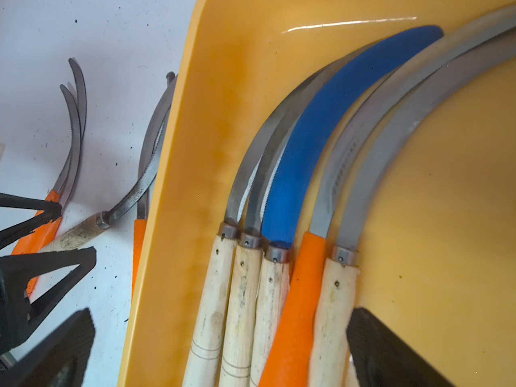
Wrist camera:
Depth aside, aligning with the blue blade located at x=330, y=131 needs a move of 0.072 meters right and 0.028 meters up.
The z-distance from the camera to the yellow tray located at x=476, y=223 is 0.150 meters.
The blue blade located at x=330, y=131 has a depth from the camera of 0.185 meters.
The sideways correction needed to align the end effector with the yellow tray located at x=476, y=223 is 0.140 meters right.
